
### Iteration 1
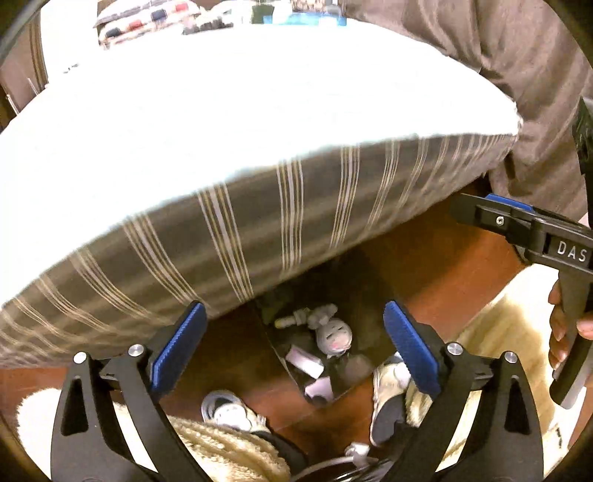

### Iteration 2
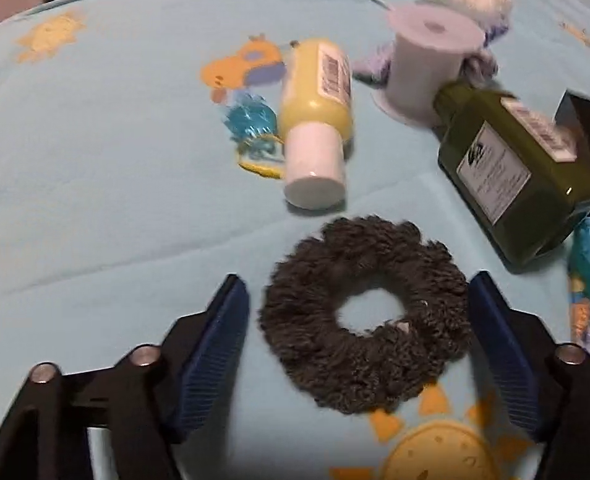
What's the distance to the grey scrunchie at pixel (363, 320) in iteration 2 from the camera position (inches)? 4.6 inches

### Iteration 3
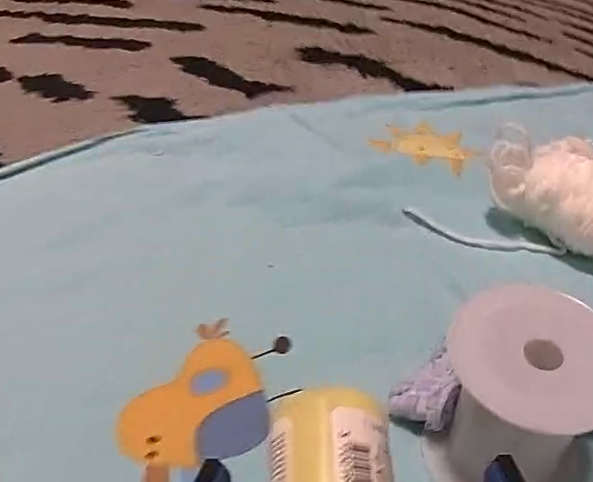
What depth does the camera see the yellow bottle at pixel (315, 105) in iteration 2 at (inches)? 5.5 inches
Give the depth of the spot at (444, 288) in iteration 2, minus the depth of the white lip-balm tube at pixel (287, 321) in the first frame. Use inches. -13.0 inches
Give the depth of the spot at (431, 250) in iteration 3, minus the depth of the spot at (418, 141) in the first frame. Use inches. 2.8 inches
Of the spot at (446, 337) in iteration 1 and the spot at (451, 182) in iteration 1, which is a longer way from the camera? the spot at (446, 337) in iteration 1
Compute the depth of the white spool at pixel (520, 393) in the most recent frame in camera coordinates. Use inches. 4.5 inches
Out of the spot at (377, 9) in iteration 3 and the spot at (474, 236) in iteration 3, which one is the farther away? the spot at (377, 9) in iteration 3
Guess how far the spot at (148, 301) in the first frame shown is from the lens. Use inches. 4.7 inches
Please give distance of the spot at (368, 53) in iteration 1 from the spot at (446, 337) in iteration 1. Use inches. 26.3 inches
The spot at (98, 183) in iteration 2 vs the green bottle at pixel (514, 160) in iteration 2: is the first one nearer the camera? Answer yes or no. no
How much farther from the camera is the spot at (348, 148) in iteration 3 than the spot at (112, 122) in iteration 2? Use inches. 4.4 inches
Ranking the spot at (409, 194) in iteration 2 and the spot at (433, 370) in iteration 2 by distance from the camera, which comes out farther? the spot at (409, 194) in iteration 2
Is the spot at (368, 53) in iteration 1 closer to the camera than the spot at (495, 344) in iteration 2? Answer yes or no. no
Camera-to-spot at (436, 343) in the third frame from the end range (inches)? 2.7 inches
